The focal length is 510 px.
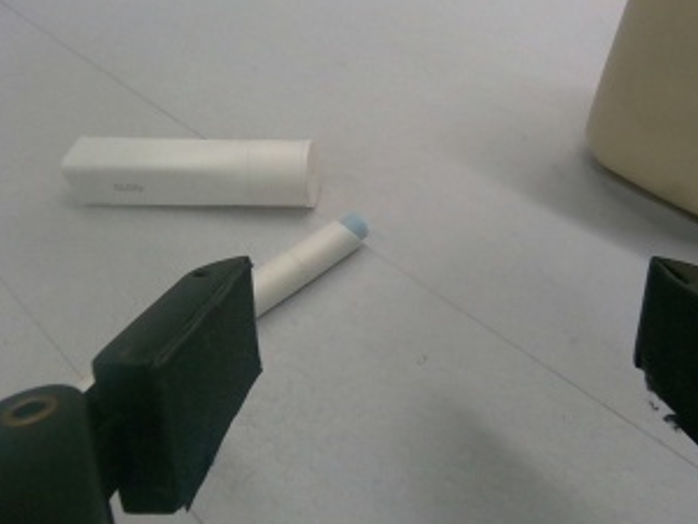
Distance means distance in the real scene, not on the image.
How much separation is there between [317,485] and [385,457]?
0.061 ft

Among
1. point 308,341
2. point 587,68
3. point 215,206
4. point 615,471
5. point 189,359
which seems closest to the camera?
point 189,359

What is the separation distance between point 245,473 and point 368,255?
0.081 metres

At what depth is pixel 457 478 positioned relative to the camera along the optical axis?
0.422ft

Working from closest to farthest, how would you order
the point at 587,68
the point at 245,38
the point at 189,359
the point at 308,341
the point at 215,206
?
the point at 189,359, the point at 308,341, the point at 215,206, the point at 587,68, the point at 245,38

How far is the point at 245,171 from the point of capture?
0.182m

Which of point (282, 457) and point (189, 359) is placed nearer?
point (189, 359)

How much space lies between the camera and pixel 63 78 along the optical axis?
266mm

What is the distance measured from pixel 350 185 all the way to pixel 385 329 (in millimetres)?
70

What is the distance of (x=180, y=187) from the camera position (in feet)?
0.614

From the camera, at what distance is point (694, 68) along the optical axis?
0.497 ft

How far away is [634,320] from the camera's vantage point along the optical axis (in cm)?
15.7

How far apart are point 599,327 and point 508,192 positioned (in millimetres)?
67

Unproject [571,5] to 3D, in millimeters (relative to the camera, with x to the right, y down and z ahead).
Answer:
(143, -165, 309)

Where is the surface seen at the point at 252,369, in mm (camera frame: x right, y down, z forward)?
(-17, 20, 96)

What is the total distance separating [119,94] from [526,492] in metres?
0.245

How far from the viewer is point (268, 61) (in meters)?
0.270

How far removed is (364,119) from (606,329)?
13.9cm

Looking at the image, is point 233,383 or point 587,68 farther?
point 587,68

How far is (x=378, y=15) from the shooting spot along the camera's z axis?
0.305 meters

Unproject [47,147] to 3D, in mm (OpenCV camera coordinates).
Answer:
(-127, -49, 228)

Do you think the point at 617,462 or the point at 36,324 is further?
the point at 36,324

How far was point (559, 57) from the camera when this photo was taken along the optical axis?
267mm
